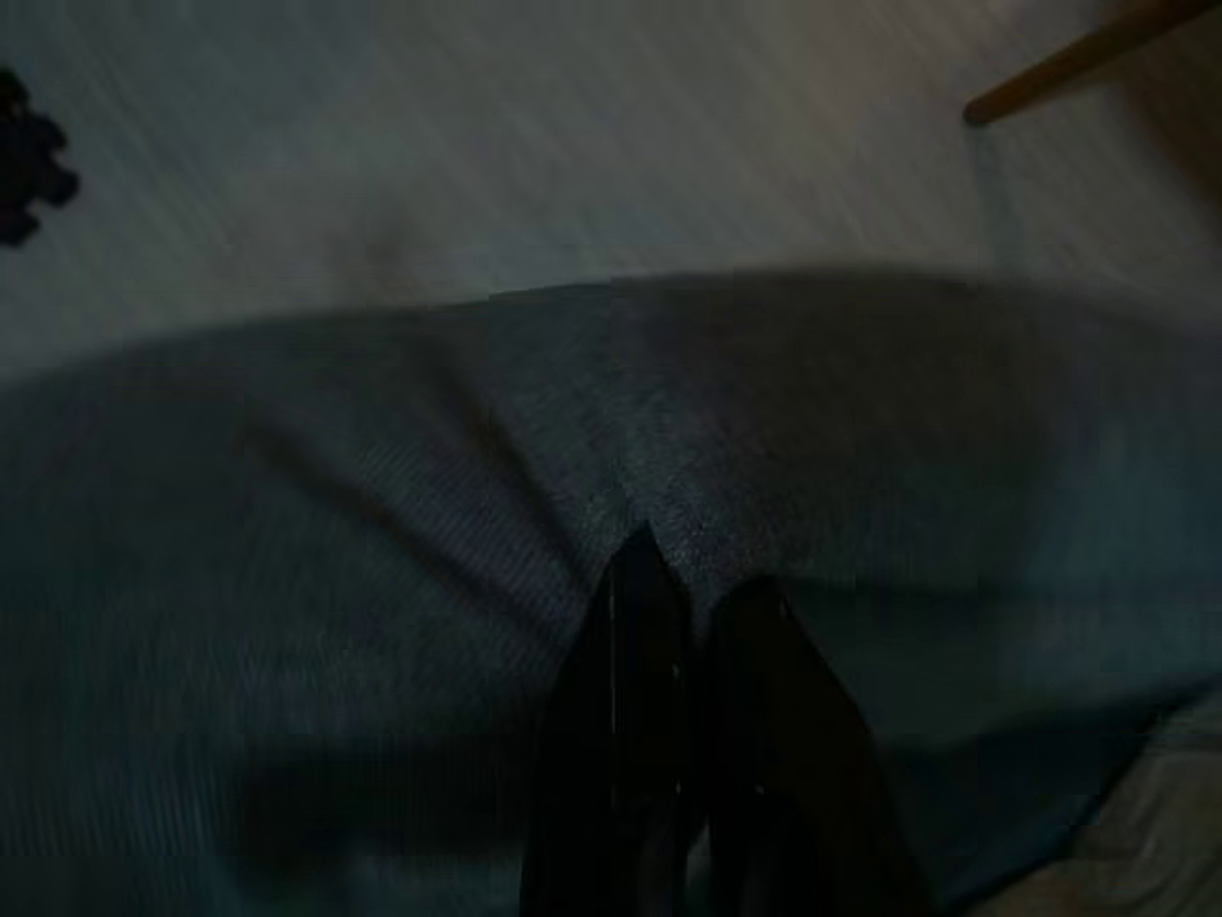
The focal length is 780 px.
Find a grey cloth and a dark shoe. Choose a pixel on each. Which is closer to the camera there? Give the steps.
Grey cloth: pixel (308, 549), depth ~ 10.3 cm
Dark shoe: pixel (617, 812), depth ~ 6.3 cm
Comparison: 6.3 < 10.3
Closer to the camera: dark shoe
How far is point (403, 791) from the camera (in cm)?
9.1
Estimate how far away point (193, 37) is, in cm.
68.5
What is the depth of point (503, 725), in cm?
9.3
